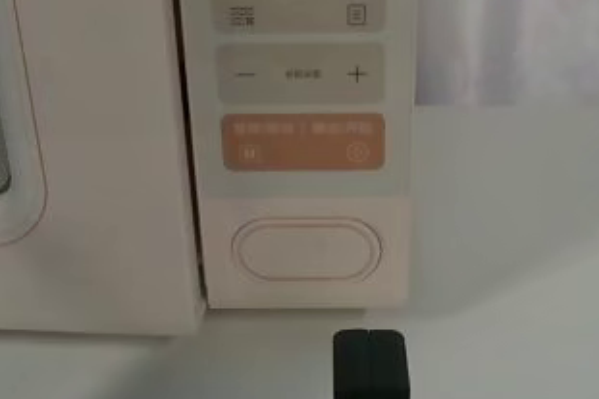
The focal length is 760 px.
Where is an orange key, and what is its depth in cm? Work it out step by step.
Pixel: (303, 141)
Endpoints: (222, 141), (384, 141)
Size in pixels = 384 − 222 = 162 px
Physical size ≈ 5.8 cm
Depth = focal length × physical size / size in pixels = 760 × 5.8 / 162 = 27.2 cm
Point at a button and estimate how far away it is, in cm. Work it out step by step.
Pixel: (307, 249)
Endpoints: (232, 249), (380, 249)
Size in pixels = 380 − 232 = 148 px
Physical size ≈ 5.7 cm
Depth = focal length × physical size / size in pixels = 760 × 5.7 / 148 = 29.3 cm
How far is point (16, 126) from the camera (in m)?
0.275
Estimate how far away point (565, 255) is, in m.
0.360
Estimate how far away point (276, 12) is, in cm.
25.4
